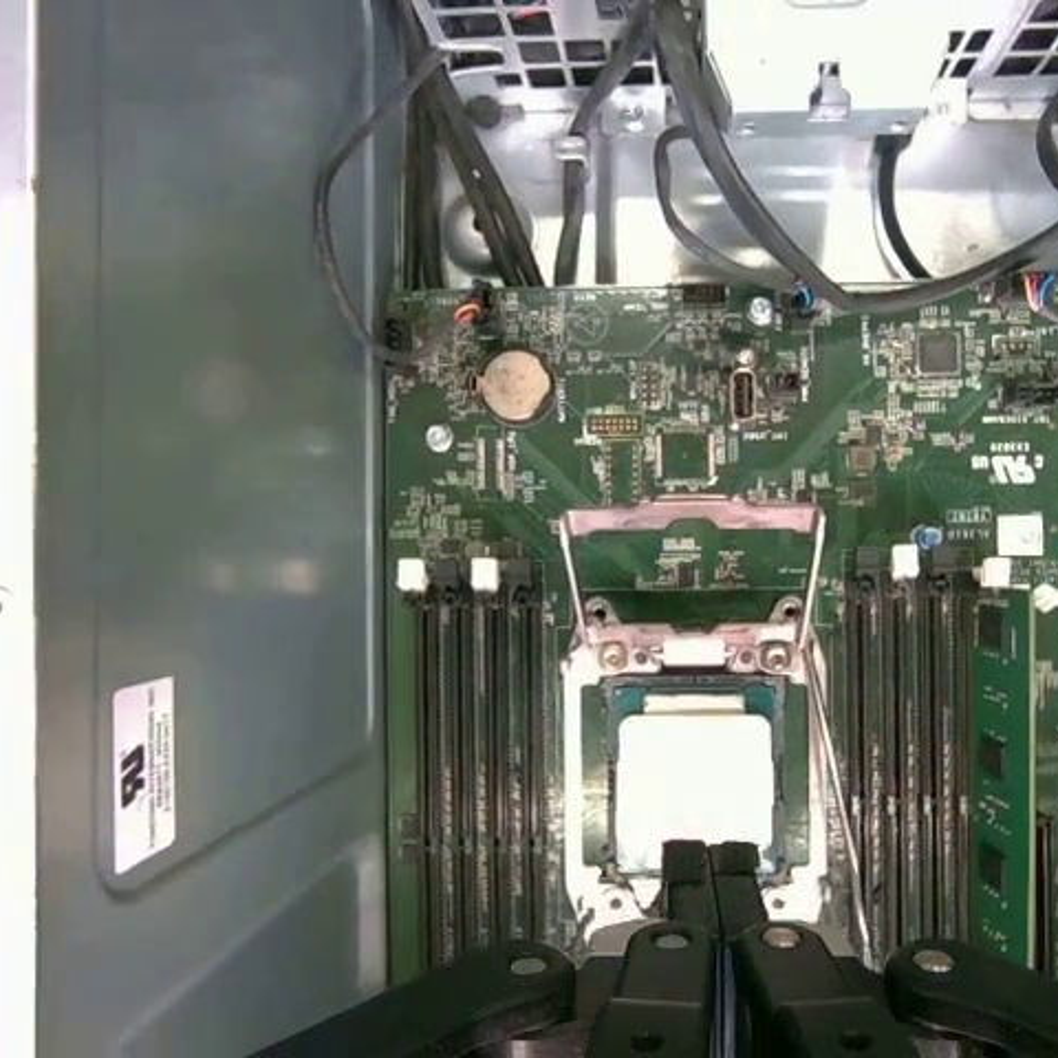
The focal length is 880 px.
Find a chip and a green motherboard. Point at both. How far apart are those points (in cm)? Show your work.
Chip: at (937, 351), depth ≈ 25.3 cm
Green motherboard: at (981, 571), depth ≈ 23.5 cm
Gap in the image plane ≈ 6.3 cm
Depth gap = 25.3 - 23.5 = 1.8 cm
Distance = √(gap in the image plane² + depth gap²) = √(6.3² + 1.8²) = 6.6 cm
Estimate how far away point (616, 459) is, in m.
0.256
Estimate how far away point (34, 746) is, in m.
0.109
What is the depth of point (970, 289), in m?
0.253
